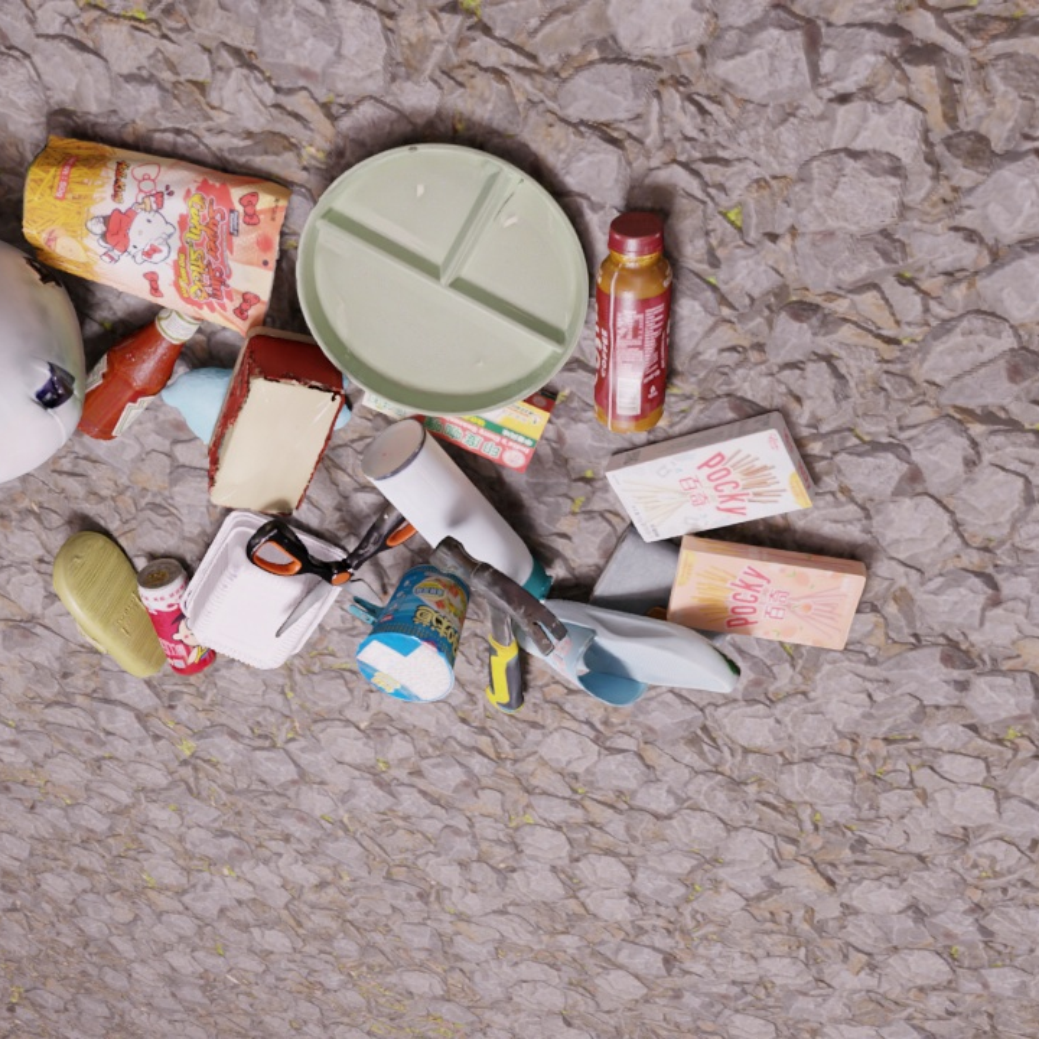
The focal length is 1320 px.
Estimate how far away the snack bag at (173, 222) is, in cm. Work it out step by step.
Edges: (22, 200), (277, 259)
Real size across the line of sight ≈ 21.3 cm
Size in the image = √((277 - 22)² + (259 - 200)²) = 262 px
Distance from the camera = focal length × real size / size in the image = 1320 × 21.3 / 262 = 107.3 cm
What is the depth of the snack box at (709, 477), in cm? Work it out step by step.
Edges: (620, 503), (800, 456)
Real size across the line of sight ≈ 15.8 cm
Size in the image = √((800 - 620)² + (503 - 456)²) = 186 px
Distance from the camera = focal length × real size / size in the image = 1320 × 15.8 / 186 = 112.1 cm
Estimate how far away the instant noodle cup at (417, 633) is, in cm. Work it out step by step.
Edges: (417, 565), (416, 702)
Real size across the line of sight ≈ 13.3 cm
Size in the image = √((417 - 416)² + (702 - 565)²) = 137 px
Distance from the camera = focal length × real size / size in the image = 1320 × 13.3 / 137 = 128.1 cm
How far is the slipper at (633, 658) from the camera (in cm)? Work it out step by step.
Edges: (526, 642), (737, 688)
Real size across the line of sight ≈ 19.9 cm
Size in the image = √((737 - 526)² + (688 - 642)²) = 216 px
Distance from the camera = focal length × real size / size in the image = 1320 × 19.9 / 216 = 121.6 cm
